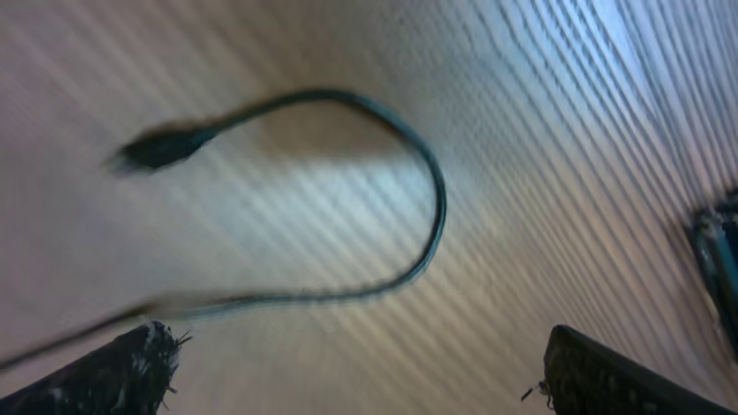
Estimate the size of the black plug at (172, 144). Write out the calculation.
Real span: about 4.7 cm
Edges: (122, 161), (218, 129)
Apparent span = sqrt((218 - 122)^2 + (161 - 129)^2) = 101 px
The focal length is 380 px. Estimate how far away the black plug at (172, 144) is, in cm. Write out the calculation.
Distance = focal length * real span / apparent span = 380 * 4.7 / 101 = 17.7 cm
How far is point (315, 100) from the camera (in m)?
0.17
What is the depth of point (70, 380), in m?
0.06
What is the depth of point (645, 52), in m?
0.17
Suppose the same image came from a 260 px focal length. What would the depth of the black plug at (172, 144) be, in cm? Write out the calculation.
Distance = focal length * real span / apparent span = 260 * 4.7 / 101 = 12.1 cm
